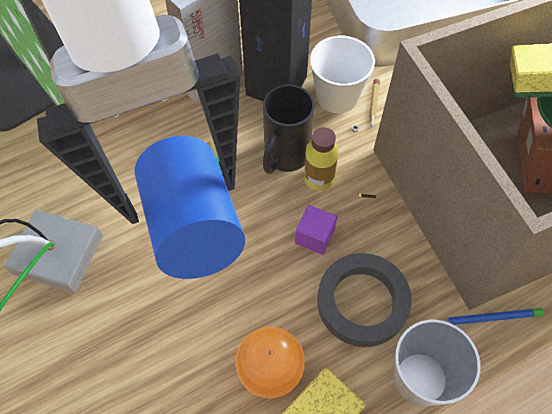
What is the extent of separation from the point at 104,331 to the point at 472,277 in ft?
1.48

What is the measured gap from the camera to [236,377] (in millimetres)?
731

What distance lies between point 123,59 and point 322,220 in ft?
1.49

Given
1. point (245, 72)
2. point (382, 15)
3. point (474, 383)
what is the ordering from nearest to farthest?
point (474, 383)
point (245, 72)
point (382, 15)

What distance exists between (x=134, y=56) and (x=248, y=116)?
543mm

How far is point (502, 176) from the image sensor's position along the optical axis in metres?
0.60

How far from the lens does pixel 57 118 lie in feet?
1.37

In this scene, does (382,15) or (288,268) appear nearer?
(288,268)

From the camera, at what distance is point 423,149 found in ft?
2.39

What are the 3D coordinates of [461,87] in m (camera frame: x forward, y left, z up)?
(0.805, -0.243, 0.157)

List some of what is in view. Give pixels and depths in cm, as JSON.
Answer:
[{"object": "mug", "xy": [286, 136], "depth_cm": 78.9}]

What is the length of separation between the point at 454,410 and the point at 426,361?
0.71 meters

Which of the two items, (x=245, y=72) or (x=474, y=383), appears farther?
(x=245, y=72)

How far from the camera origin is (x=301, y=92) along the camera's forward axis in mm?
802

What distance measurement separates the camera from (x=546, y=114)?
29.50 inches

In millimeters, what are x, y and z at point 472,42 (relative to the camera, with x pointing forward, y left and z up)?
(725, -232, 194)

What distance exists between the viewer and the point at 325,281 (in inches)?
30.00

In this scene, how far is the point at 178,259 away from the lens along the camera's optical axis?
0.49 m
